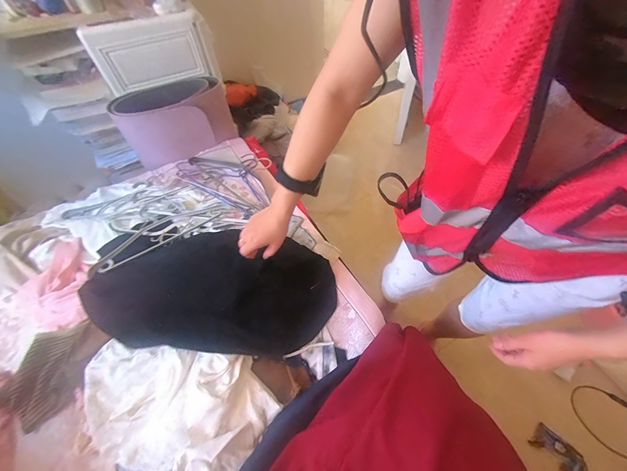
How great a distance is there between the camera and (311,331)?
2.136ft

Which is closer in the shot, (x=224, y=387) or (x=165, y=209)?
(x=224, y=387)

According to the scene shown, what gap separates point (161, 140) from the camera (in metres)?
0.925

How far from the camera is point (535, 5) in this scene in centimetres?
16.1

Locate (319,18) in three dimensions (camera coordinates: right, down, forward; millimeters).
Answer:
(35, -1174, 1483)

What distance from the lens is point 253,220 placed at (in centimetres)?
53.4

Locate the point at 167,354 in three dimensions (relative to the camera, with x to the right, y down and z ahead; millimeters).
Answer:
(-303, 248, 570)

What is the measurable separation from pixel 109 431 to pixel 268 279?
416 mm

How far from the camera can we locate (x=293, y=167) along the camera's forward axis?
1.504 feet

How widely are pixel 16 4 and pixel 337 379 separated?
4.585 ft

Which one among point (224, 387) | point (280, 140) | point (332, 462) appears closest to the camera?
point (332, 462)

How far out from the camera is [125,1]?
35.71 inches

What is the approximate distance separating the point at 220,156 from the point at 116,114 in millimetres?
331

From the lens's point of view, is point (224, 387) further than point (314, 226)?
No

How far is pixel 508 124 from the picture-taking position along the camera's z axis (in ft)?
0.664

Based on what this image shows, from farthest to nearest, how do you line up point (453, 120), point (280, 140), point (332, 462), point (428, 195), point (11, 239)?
point (280, 140)
point (11, 239)
point (332, 462)
point (428, 195)
point (453, 120)

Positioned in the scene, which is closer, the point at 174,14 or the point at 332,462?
the point at 332,462

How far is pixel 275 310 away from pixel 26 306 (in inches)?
25.53

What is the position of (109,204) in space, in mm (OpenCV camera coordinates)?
(-651, -98, 874)

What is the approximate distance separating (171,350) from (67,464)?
282 mm

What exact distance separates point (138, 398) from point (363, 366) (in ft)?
1.498

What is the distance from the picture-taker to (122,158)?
1.181 m

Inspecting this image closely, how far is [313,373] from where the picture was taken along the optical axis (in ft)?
1.965
